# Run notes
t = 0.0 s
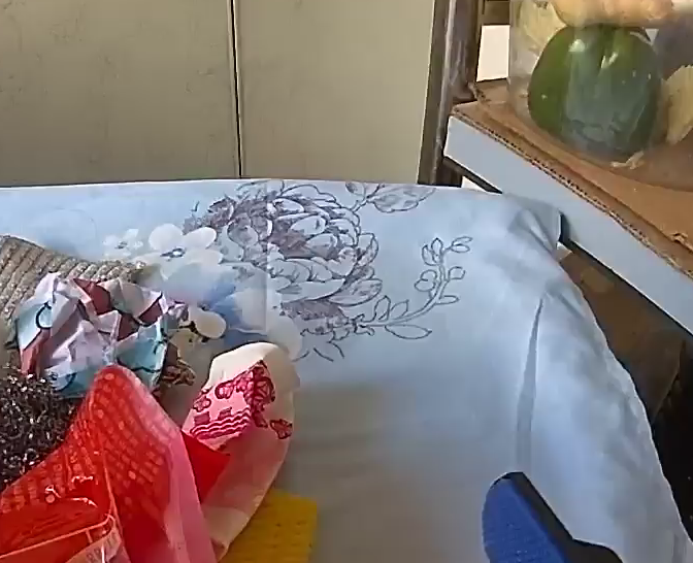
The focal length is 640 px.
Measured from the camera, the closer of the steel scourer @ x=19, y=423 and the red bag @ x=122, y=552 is the red bag.
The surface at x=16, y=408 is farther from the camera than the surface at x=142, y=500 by 3.5 centimeters.
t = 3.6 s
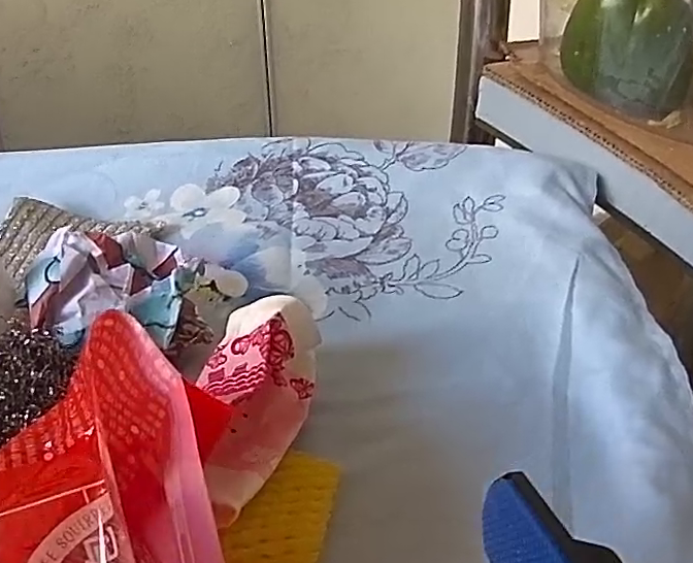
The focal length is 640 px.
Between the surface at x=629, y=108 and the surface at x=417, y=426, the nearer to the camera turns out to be the surface at x=417, y=426.
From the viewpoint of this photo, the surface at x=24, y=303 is 22.9 centimeters away.
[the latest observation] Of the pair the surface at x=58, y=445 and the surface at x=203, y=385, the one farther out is the surface at x=203, y=385.
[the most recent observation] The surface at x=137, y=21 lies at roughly 74.5 centimeters from the camera.
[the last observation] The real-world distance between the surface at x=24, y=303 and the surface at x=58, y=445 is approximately 9.8 centimeters.
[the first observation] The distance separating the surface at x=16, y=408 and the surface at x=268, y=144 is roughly 82.5 centimeters.
